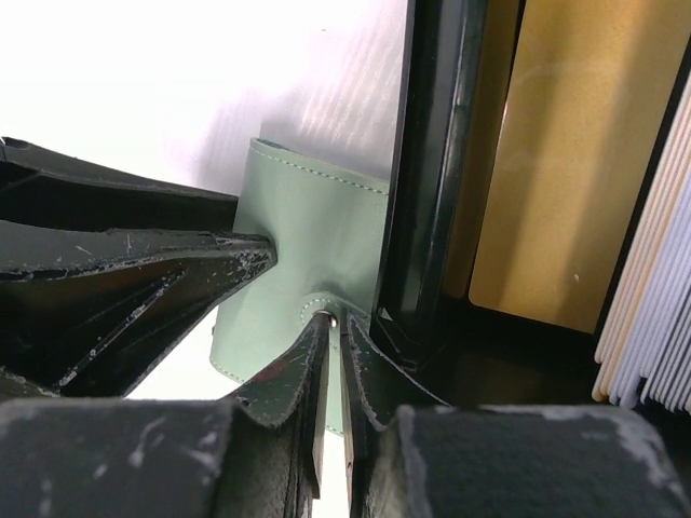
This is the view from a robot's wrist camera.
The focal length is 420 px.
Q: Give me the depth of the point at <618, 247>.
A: Close to 112 millimeters.
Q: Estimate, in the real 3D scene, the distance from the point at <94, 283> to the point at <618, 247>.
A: Approximately 144 millimeters.
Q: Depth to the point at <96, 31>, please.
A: It's roughly 185 millimeters from the lens.
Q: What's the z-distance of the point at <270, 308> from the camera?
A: Roughly 172 millimeters.
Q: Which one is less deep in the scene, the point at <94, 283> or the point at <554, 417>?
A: That would be the point at <554, 417>.
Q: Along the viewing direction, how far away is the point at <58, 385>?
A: Maybe 126 millimeters.
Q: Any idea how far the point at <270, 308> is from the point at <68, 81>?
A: 150 millimeters or so.
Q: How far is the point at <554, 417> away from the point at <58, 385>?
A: Estimated: 140 millimeters.
